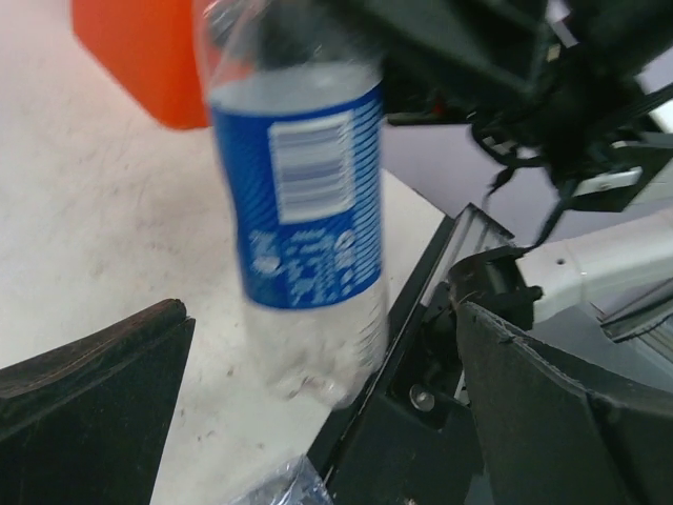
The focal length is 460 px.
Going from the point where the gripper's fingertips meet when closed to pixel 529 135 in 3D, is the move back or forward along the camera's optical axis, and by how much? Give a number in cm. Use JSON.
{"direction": "forward", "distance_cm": 9.9}

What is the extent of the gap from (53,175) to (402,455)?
1.467 ft

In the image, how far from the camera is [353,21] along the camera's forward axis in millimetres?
122

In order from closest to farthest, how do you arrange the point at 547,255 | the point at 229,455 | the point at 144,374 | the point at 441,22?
the point at 144,374, the point at 441,22, the point at 229,455, the point at 547,255

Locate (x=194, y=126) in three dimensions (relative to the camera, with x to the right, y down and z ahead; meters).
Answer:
(-0.182, -0.161, 0.583)

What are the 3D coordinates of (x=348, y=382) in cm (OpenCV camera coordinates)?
(0.5, 5.8, 20.3)

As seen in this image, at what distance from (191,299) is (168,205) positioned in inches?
4.76

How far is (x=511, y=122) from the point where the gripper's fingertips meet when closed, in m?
0.158

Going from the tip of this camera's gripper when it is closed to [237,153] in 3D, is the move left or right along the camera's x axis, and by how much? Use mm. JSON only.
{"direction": "left", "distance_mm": 26}

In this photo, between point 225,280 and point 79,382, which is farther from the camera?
point 225,280

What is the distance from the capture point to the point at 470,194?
745 mm

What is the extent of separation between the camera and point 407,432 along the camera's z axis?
17.73 inches

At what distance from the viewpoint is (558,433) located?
0.080 metres

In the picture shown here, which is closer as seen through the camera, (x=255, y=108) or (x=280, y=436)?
(x=255, y=108)

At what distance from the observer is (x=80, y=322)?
385mm

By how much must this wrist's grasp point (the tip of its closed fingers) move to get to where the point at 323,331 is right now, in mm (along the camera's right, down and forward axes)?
(0, 13, 33)

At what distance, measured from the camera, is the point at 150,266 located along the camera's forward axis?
1.462 ft

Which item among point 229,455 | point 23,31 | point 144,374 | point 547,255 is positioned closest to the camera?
point 144,374

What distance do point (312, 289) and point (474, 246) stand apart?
0.578 metres

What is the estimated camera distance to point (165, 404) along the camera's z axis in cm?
12.8

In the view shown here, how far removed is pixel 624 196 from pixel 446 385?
29.4 cm

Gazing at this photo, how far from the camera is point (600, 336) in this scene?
0.701m

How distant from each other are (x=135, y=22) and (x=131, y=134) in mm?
122

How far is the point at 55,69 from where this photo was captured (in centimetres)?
55.2

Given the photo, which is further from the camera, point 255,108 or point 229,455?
point 229,455

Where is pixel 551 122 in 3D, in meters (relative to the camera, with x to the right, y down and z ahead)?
(0.115, -0.069, 0.242)

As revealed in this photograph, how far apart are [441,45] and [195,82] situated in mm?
457
